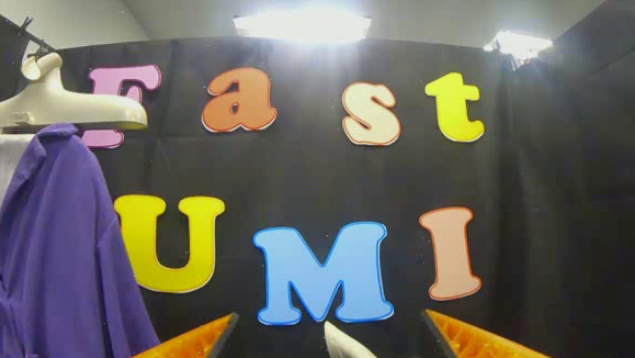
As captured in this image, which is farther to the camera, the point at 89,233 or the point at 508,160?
the point at 508,160

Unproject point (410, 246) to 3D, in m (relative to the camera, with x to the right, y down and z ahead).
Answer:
(0.249, 0.210, 0.929)

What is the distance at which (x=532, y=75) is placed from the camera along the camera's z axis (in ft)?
2.992

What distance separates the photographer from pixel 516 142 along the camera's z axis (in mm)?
980

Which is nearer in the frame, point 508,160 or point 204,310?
point 204,310

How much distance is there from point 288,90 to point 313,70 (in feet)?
0.367

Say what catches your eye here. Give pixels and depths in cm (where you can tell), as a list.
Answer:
- cream hanger (55,103)
- purple shirt (40,271): 32.5 cm

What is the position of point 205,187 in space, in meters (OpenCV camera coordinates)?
(-0.308, 0.028, 0.958)

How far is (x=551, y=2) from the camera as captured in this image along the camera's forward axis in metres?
2.151

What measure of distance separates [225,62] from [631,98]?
1133mm

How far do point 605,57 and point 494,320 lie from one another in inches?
33.56

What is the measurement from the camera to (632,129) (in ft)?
1.724

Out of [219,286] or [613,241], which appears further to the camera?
[219,286]

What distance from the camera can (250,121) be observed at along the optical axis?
102.4 cm

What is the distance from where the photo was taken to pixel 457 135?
3.353 ft

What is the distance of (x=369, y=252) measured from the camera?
923 millimetres

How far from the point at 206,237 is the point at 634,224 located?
1017 millimetres

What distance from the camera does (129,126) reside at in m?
0.440
